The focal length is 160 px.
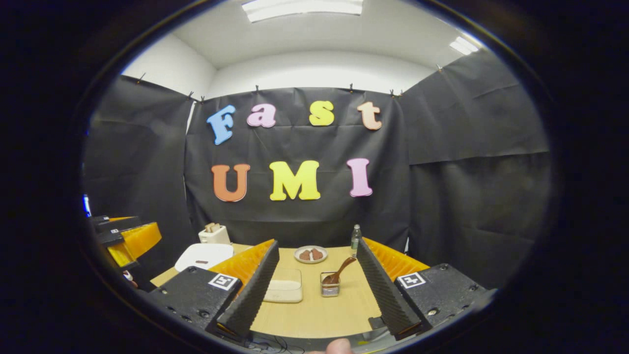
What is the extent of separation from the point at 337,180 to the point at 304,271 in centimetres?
73.3

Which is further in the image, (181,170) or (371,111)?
(371,111)

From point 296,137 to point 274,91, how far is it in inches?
23.39

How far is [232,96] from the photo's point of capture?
1094mm

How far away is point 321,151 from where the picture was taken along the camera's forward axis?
1.182 m

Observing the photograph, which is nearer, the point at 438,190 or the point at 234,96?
the point at 438,190

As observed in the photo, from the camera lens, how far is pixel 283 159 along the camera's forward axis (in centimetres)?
114.8

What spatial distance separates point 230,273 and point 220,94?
6.072 ft

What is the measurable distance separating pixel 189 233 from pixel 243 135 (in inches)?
37.93

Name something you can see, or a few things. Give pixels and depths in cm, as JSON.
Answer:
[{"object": "rice container", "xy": [284, 290], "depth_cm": 48.7}, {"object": "chopstick holder", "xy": [330, 286], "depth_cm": 46.4}]

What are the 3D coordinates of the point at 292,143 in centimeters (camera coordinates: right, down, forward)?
(-17.5, -32.3, 116.7)

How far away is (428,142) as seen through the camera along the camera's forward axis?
943mm

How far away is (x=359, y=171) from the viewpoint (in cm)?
114.9

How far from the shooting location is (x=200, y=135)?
96.5cm

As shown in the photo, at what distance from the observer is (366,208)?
112.0 centimetres

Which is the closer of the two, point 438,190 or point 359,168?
point 438,190

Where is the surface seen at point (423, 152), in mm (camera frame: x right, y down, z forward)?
(837, -246, 1002)

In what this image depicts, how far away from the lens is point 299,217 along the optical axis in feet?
3.582
